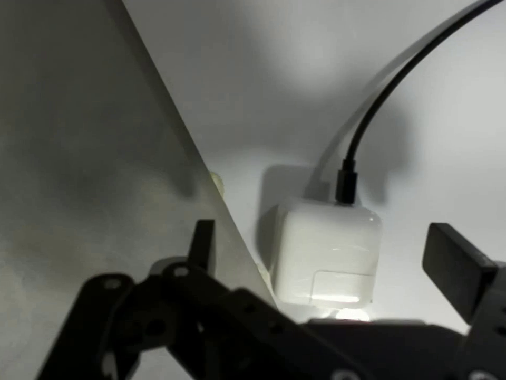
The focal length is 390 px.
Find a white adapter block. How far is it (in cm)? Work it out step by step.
Position in the image: (327, 233)
Edge pixels: (273, 248), (377, 262)
Apparent size = √((377 − 273)² + (262 − 248)²) = 105 px
Actual size ≈ 4.4 cm
Distance = focal length × actual size ÷ apparent size = 390 × 4.4 ÷ 105 = 16.3 cm
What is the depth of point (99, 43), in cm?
18.5
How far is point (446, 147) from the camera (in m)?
0.186
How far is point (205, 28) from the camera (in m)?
0.178
